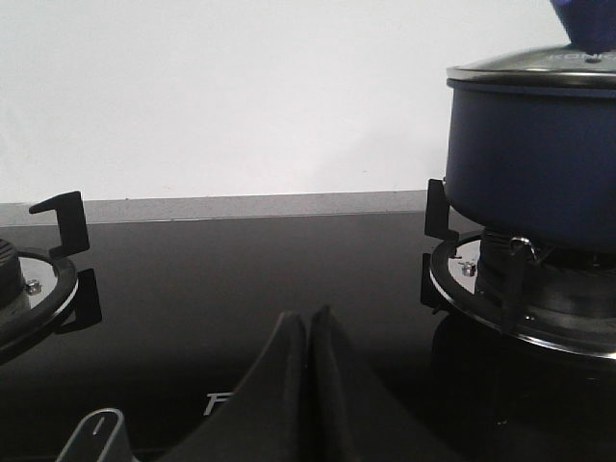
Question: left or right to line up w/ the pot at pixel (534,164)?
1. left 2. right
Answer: 2

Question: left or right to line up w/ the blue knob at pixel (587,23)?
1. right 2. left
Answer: 1

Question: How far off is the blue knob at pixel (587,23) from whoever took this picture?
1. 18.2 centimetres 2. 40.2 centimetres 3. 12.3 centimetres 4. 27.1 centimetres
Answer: 4

